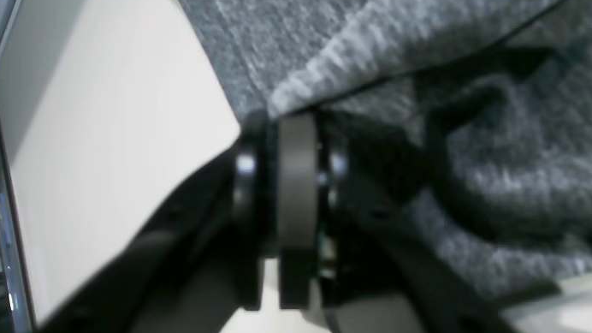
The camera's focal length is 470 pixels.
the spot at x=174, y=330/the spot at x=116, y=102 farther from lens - The spot at x=116, y=102.
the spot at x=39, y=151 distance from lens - 36.7 centimeters.
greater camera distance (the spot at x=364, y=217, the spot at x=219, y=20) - The spot at x=219, y=20.
